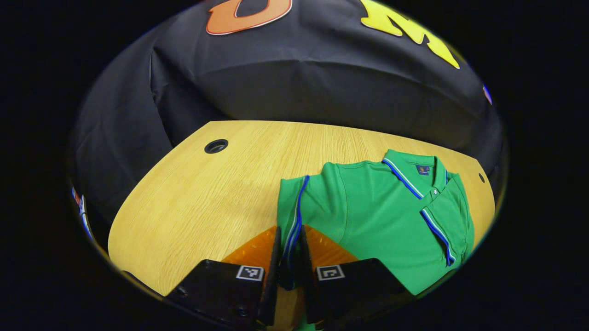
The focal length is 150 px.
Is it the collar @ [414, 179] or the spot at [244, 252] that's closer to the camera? spot at [244, 252]
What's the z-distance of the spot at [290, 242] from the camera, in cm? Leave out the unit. 12.4
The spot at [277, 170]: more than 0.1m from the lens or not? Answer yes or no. Yes
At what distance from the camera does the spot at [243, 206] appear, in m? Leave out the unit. 0.166
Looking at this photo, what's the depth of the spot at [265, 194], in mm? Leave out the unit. 180
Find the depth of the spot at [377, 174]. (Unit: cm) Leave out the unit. 20.0
